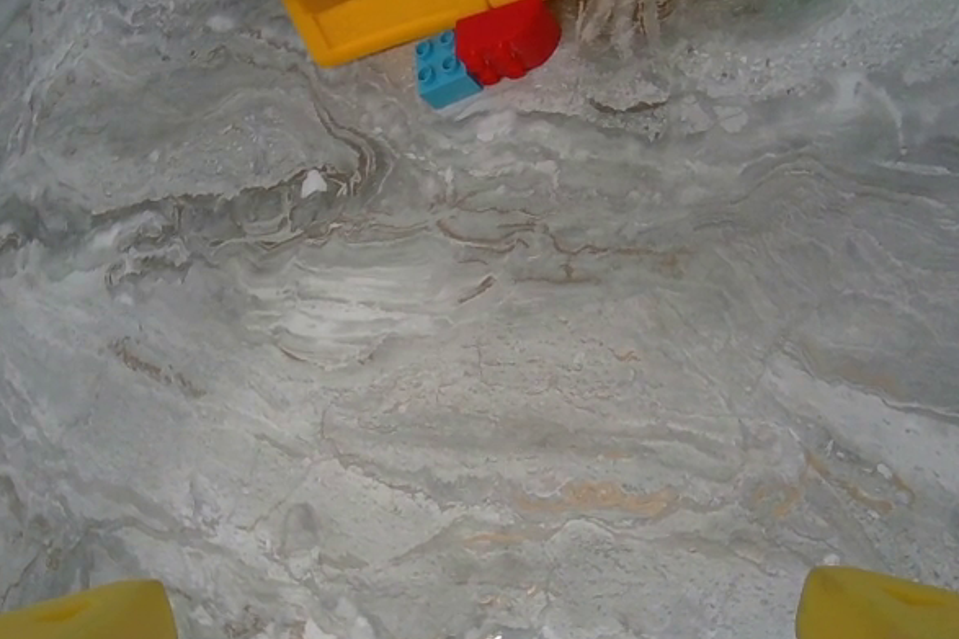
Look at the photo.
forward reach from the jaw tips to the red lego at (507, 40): 29 centimeters
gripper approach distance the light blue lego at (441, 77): 31 centimeters
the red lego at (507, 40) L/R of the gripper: Right
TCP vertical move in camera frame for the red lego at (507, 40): Up
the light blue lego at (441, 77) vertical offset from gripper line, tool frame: Up by 7 centimeters
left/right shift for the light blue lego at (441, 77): Left by 2 centimeters
